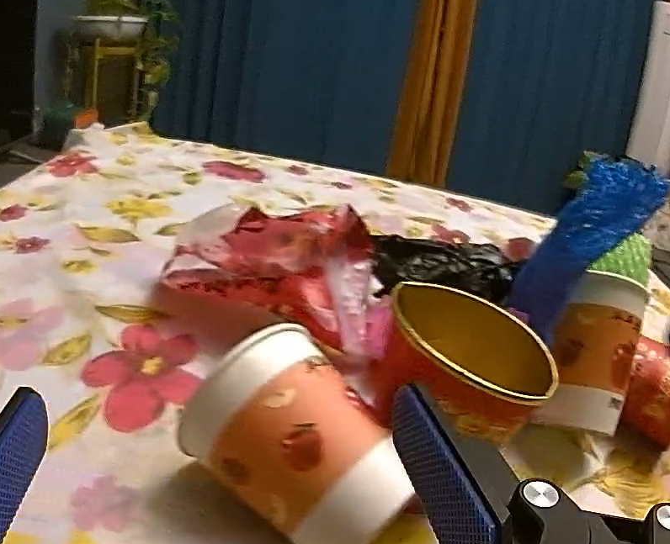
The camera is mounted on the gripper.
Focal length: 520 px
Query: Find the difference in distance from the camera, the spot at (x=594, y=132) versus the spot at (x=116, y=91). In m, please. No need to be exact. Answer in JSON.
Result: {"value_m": 1.1}
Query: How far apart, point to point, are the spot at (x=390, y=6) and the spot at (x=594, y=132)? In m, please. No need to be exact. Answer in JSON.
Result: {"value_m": 1.6}
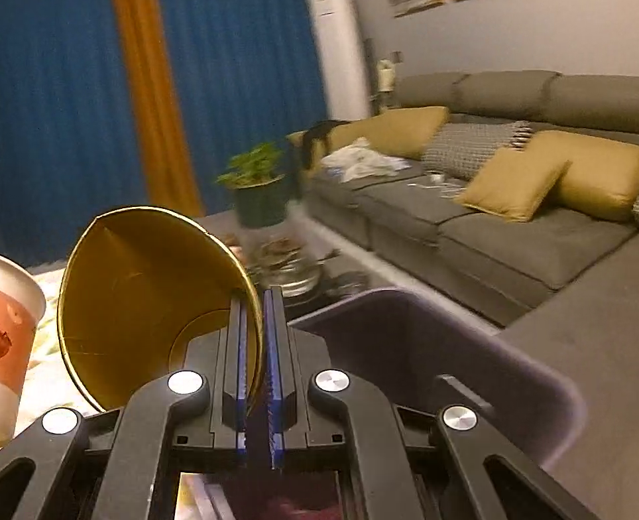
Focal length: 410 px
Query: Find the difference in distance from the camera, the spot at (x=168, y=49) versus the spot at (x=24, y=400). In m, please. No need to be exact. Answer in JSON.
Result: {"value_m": 2.4}
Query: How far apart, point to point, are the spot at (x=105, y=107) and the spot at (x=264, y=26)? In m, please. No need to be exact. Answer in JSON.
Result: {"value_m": 1.4}
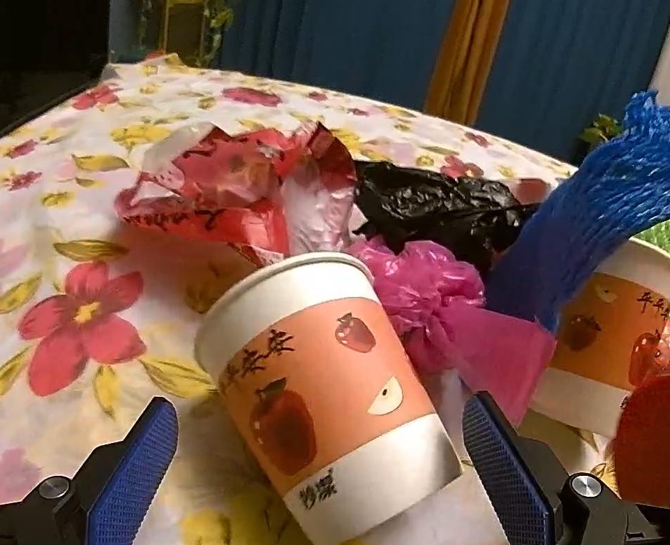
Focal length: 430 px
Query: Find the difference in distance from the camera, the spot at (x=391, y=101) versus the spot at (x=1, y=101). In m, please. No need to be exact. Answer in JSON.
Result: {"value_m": 1.9}
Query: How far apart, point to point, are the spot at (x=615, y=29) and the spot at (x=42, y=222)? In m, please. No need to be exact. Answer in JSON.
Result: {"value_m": 3.4}
